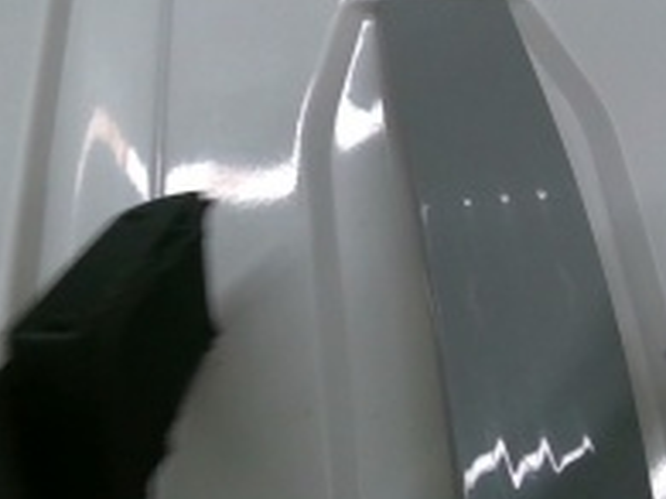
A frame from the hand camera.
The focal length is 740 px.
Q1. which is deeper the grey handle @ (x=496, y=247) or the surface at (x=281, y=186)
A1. The surface at (x=281, y=186)

